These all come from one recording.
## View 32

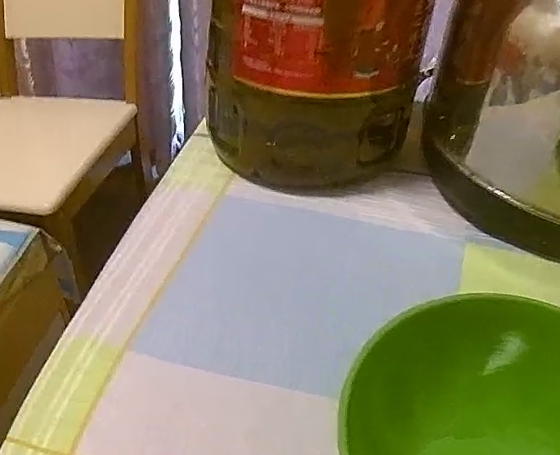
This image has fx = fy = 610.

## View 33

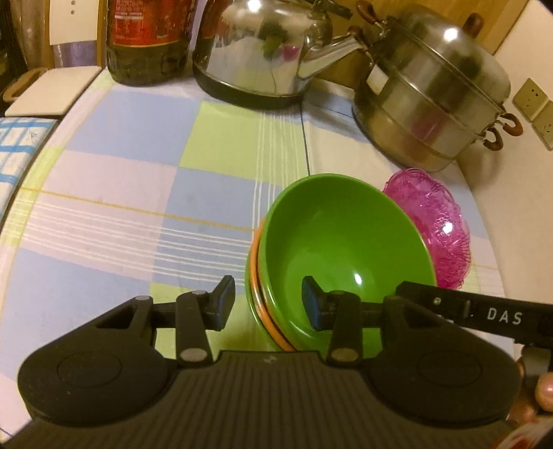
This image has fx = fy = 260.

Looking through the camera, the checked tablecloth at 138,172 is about 0.285 metres away.
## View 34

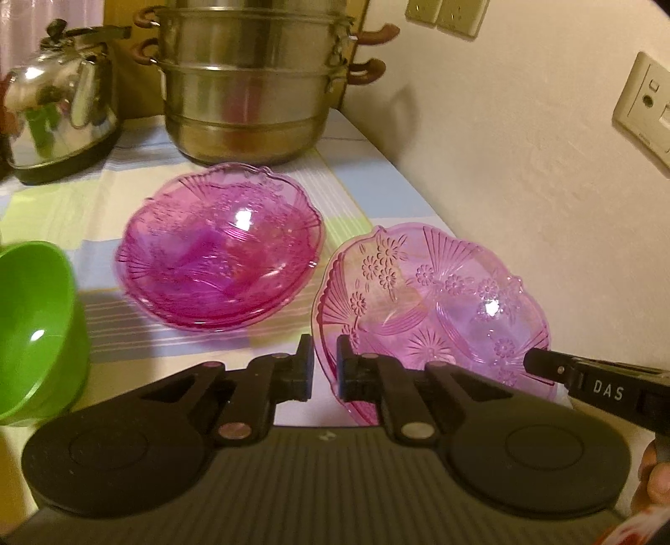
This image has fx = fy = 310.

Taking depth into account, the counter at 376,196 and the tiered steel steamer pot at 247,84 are 0.232 metres apart.
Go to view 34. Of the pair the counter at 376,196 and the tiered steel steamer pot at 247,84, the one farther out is the counter.
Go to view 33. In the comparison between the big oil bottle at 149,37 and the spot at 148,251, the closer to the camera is the spot at 148,251.
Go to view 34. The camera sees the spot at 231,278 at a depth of 0.279 metres.
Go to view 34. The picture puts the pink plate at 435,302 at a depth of 0.239 metres.
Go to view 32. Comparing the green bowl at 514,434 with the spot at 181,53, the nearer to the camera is the green bowl at 514,434.
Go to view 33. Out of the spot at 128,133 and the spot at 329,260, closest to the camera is the spot at 329,260.
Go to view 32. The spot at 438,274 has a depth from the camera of 0.384 metres.
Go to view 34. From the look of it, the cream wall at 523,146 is 0.292 metres from the camera.
